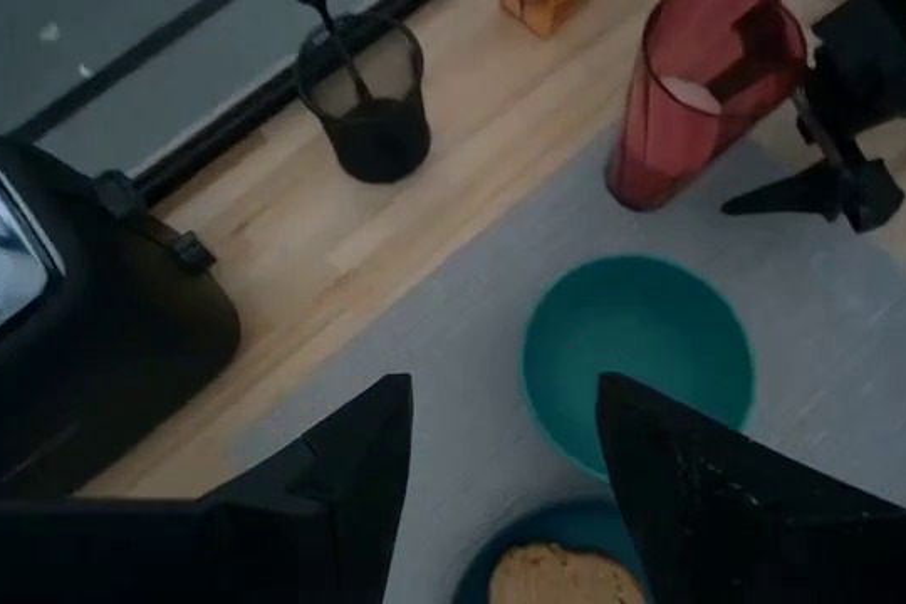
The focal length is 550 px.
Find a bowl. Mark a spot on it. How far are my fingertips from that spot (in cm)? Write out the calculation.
Where the fingertips would meet: at (513, 402), depth ≈ 11.0 cm
Bowl: at (633, 319), depth ≈ 41.4 cm
Forward = object depth - fingertip depth = 41.4 - 11.0 = 30.4 cm
Right of the fingertips ≈ 11.9 cm
Down from the fingertips ≈ -1.0 cm
Distance = sqrt(forward^2 + right^2 + down^2) = sqrt(30.4^2 + 11.9^2 + (-1.0)^2) = 32.7 cm
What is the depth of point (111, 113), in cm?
142.3
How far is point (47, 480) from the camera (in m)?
0.35
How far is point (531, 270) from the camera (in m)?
0.44
